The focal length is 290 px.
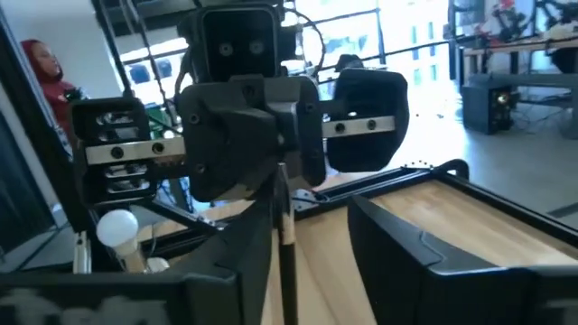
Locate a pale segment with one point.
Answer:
(287, 232)

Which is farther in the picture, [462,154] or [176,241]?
[462,154]

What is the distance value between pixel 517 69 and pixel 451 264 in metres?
4.150

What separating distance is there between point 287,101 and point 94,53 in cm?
398.0

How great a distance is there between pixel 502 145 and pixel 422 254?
327.3cm

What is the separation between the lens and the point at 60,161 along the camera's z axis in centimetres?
49.6

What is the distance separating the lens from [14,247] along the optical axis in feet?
8.635

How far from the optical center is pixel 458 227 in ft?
1.631

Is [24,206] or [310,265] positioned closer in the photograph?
[310,265]

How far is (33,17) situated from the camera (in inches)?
121.75

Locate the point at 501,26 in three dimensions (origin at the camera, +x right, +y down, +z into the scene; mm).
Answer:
(2322, -1447, 3152)

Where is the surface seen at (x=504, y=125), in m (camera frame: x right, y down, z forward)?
(2.250, -0.356, 3.020)

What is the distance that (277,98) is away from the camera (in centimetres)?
14.8

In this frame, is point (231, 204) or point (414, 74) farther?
point (414, 74)

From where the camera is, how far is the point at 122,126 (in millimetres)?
156

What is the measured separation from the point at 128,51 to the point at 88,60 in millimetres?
427

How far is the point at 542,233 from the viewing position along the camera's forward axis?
443 millimetres

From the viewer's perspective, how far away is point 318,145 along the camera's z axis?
153 millimetres
